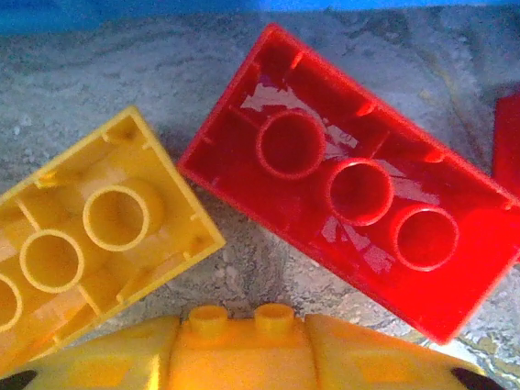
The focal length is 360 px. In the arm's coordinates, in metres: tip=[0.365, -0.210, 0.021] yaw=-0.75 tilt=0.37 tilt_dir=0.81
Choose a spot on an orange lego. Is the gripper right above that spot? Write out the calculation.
Orange lego: at (105, 223)
Spot straight below the gripper: (240, 336)
Offset right in the picture ≈ -0.028 m
Offset up in the picture ≈ 0.031 m
Picture right, in the arm's axes = (cos(yaw), sin(yaw)) = (cos(-0.75), sin(-0.75)) = (0.732, -0.682)
Picture up, in the arm's axes = (-sin(yaw), cos(yaw)) = (0.682, 0.732)
Move = offset right × picture right + offset up × picture up = -0.028 × (0.732, -0.682) + 0.031 × (0.682, 0.732) = (0.001, 0.042) m
Target = tip + move = (0.365, -0.210) + (0.001, 0.042) = (0.366, -0.168) m
Length of the move = √(0.001² + 0.042²) = 0.042 m
Lined up (within 0.02 m)? 0.042 ≥ 0.02, so no
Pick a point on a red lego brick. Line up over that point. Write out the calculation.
Red lego brick: at (297, 145)
Spot straight below the gripper: (240, 336)
Offset right in the picture ≈ 0.012 m
Offset up in the picture ≈ 0.047 m
Picture right, in the arm's axes = (cos(yaw), sin(yaw)) = (cos(-0.75), sin(-0.75)) = (0.732, -0.682)
Picture up, in the arm's axes = (-sin(yaw), cos(yaw)) = (0.682, 0.732)
Move = offset right × picture right + offset up × picture up = 0.012 × (0.732, -0.682) + 0.047 × (0.682, 0.732) = (0.041, 0.026) m
Target = tip + move = (0.365, -0.210) + (0.041, 0.026) = (0.406, -0.184) m
Length of the move = √(0.041² + 0.026²) = 0.049 m
Lined up before the move (within 0.02 m)? 0.049 ≥ 0.02, so no
